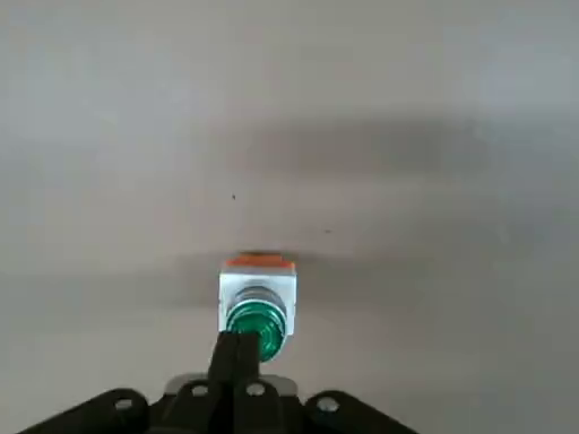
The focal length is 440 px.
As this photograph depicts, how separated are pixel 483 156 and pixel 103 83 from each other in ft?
0.69

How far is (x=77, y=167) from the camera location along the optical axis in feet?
0.78

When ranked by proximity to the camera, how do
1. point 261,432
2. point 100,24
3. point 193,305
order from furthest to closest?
point 193,305 > point 100,24 > point 261,432

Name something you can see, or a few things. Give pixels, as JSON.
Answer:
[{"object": "green button", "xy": [259, 326]}]

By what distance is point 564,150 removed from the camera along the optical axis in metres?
0.25

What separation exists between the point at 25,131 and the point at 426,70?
22.0 cm

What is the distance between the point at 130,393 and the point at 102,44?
0.19 m

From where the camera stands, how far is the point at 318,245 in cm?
25.2

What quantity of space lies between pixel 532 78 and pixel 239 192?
169 mm

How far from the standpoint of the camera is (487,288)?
0.26m

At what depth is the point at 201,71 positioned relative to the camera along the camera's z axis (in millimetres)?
230

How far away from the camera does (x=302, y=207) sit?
0.25 metres

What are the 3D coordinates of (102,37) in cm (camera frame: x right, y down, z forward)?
(-9.9, -9.5, 22.4)

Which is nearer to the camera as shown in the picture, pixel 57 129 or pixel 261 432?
pixel 261 432

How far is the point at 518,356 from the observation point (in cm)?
27.2

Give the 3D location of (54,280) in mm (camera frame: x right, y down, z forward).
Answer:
(-137, 37, 248)

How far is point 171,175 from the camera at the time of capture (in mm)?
240

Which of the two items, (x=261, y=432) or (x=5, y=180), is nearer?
(x=261, y=432)
